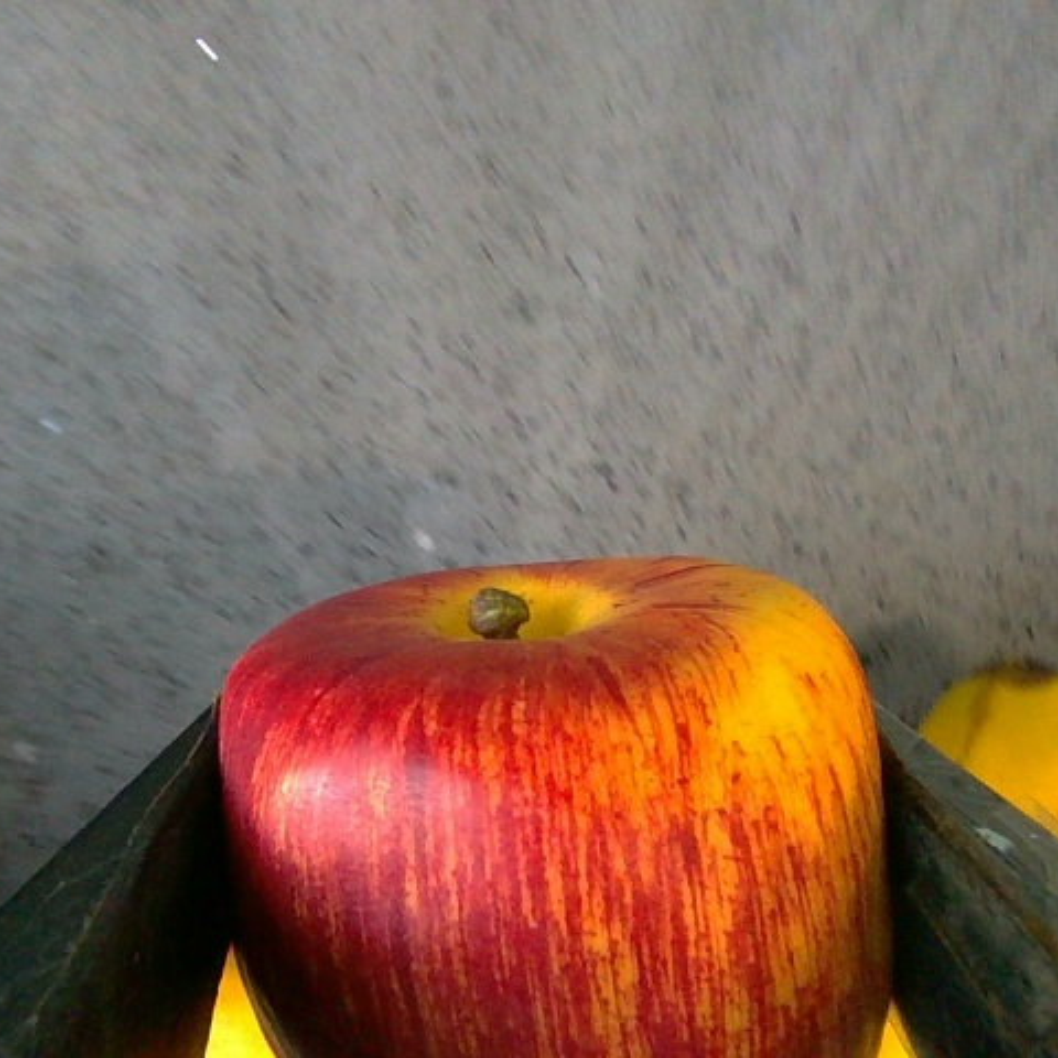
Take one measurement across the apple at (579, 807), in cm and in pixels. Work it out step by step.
True span ≈ 5.8 cm
Edge pixels: (225, 807), (882, 807)
Span in pixels = 882 - 225 = 657 px
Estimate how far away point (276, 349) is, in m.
0.212
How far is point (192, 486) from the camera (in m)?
0.199
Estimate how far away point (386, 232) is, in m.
0.223
